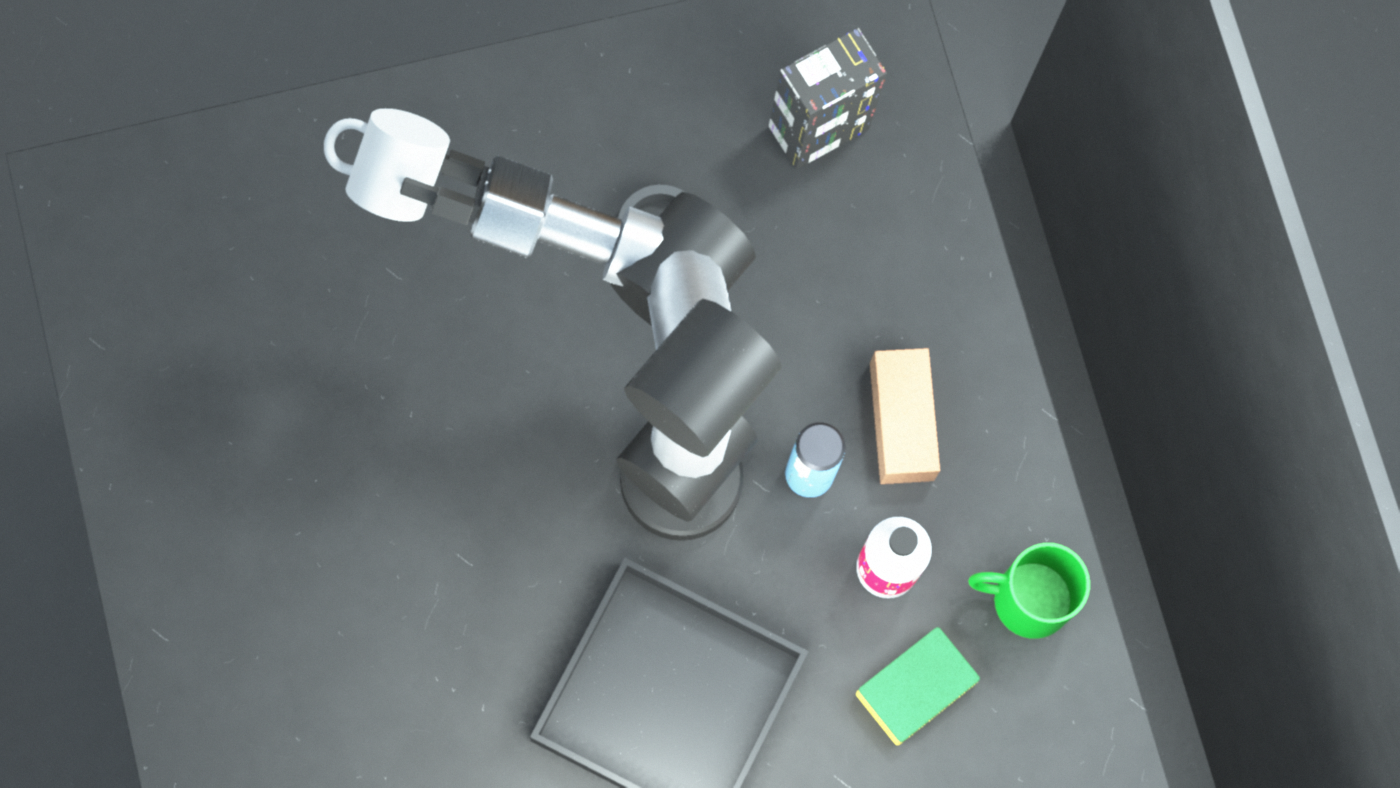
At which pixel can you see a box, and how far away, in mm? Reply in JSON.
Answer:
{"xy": [904, 416], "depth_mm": 2928}

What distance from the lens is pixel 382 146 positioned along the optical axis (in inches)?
102.25

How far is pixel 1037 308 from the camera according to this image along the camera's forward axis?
3819 mm

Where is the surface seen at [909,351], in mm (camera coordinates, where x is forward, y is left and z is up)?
(2947, -229, 47)

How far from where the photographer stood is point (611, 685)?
2.884m

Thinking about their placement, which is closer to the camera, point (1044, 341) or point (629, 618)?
point (629, 618)

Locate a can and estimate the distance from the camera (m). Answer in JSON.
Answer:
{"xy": [815, 459], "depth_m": 2.824}

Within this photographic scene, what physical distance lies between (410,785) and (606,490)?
38.2cm

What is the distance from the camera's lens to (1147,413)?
3547mm

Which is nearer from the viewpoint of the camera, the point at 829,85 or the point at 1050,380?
the point at 829,85

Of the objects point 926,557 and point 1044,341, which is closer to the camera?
point 926,557

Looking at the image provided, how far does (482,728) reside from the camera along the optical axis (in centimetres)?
286.8

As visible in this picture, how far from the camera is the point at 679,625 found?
290.4 centimetres

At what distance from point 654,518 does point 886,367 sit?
0.304 metres

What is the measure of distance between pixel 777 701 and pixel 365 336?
60.8 cm

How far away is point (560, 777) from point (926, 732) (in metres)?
0.395

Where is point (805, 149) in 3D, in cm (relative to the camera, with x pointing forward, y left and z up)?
(299.2, -11.7, 27.2)

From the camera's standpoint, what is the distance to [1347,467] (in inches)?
111.96

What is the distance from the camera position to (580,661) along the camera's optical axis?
2.889 m
